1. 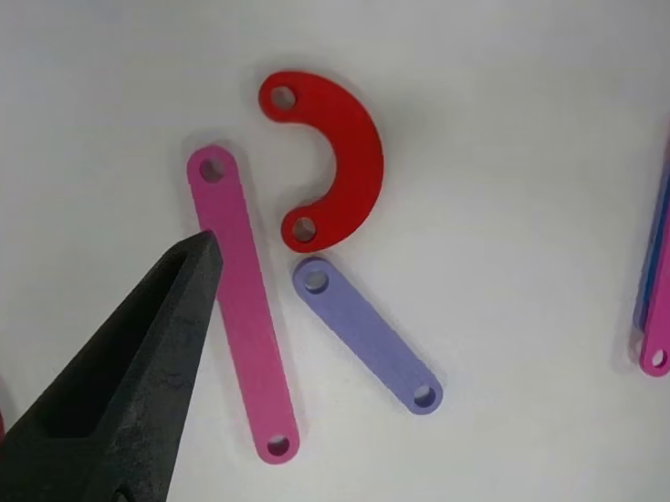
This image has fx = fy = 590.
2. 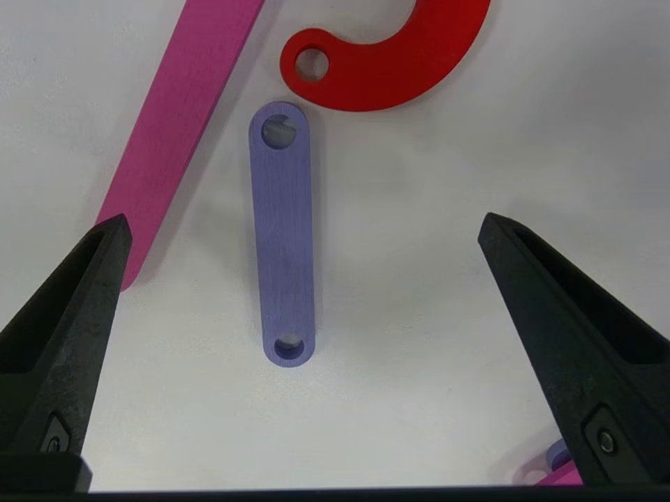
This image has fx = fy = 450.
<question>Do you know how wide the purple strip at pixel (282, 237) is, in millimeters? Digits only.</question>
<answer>18</answer>
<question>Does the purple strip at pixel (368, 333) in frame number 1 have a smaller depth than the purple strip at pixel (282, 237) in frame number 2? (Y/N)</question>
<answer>N</answer>
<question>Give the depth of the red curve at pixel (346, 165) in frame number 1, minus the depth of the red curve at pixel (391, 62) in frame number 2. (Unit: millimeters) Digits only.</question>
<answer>105</answer>
